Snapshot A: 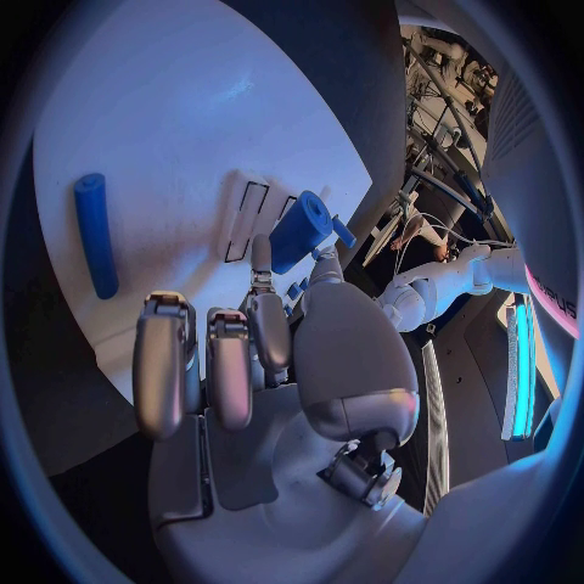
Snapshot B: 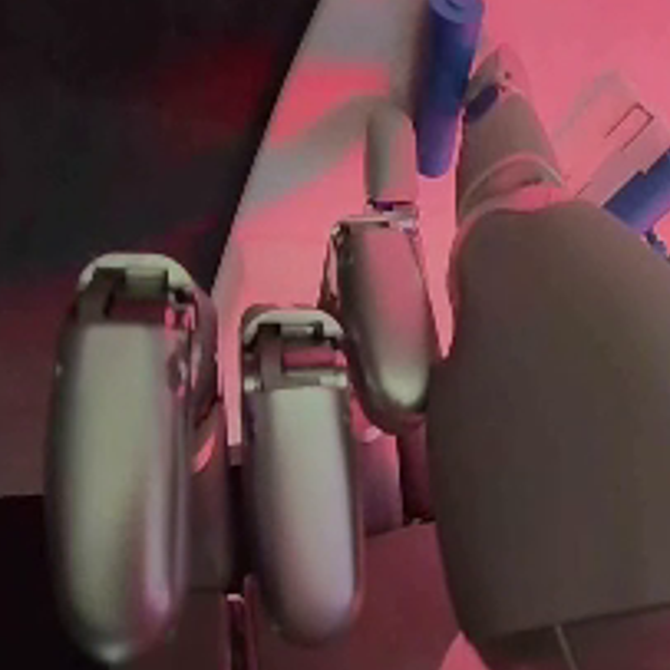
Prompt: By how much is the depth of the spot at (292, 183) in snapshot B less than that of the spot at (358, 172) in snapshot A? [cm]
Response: 5.9 centimeters

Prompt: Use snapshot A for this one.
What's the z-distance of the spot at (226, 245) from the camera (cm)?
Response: 11.3 centimeters

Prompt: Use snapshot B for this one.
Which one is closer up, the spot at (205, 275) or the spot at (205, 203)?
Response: the spot at (205, 203)

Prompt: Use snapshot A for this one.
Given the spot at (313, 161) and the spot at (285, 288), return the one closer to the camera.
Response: the spot at (313, 161)

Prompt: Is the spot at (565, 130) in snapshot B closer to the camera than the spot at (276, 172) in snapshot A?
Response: no

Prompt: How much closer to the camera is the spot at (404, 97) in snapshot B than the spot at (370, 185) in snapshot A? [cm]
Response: 14.6 centimeters

